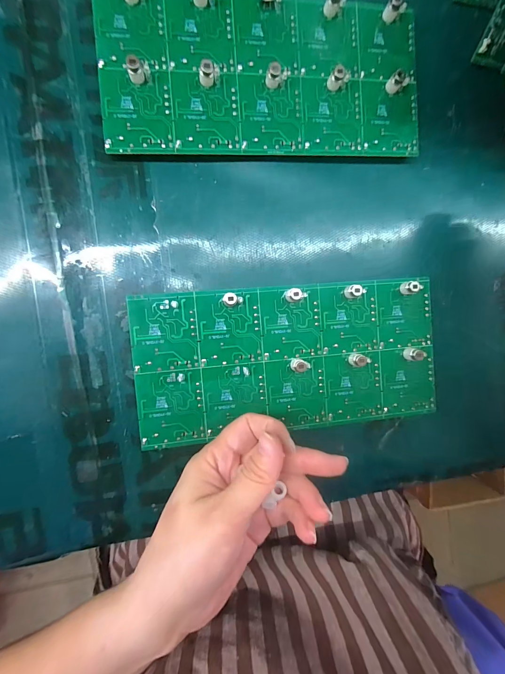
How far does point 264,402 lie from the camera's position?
21.9 centimetres

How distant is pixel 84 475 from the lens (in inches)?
8.27

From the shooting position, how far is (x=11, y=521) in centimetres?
20.2

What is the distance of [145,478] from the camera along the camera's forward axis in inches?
8.61

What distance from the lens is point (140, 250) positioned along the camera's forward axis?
0.210m

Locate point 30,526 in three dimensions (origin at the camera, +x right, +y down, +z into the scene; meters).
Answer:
(-0.154, 0.131, 0.206)

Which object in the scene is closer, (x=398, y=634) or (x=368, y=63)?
(x=398, y=634)

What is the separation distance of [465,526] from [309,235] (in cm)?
122.8

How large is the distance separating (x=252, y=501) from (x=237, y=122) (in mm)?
243

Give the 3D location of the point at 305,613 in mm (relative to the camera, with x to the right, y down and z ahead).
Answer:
(36, 187, 202)

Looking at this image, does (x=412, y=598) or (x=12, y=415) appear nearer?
(x=412, y=598)

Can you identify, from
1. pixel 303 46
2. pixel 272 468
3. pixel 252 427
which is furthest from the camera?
pixel 303 46

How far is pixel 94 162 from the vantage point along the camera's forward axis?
20.5 centimetres

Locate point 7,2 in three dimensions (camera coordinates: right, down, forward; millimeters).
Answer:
(-159, -217, 193)

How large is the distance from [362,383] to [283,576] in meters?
0.155

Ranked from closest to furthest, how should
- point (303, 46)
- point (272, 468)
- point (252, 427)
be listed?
point (272, 468)
point (252, 427)
point (303, 46)

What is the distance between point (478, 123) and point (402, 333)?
0.600 ft

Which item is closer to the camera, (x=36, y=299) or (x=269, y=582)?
(x=36, y=299)

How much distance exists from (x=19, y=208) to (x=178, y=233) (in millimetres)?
104

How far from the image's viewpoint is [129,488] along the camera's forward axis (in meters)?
0.216

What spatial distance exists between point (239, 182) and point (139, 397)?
6.65 inches

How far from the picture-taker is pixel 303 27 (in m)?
0.212

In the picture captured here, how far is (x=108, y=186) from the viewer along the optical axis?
207 millimetres
